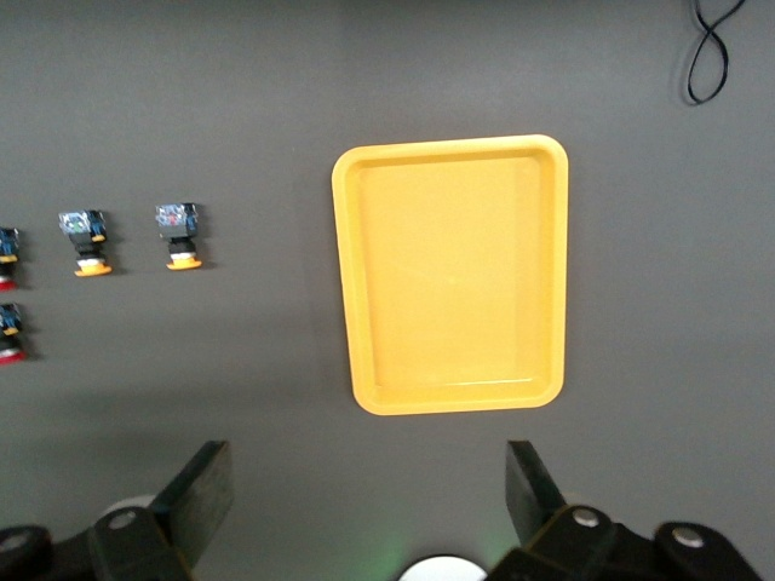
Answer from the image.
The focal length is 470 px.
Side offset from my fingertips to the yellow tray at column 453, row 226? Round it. 4in to the right.
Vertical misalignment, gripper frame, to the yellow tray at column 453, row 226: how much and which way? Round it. 4in up.
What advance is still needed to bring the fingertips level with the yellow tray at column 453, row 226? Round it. 16in.
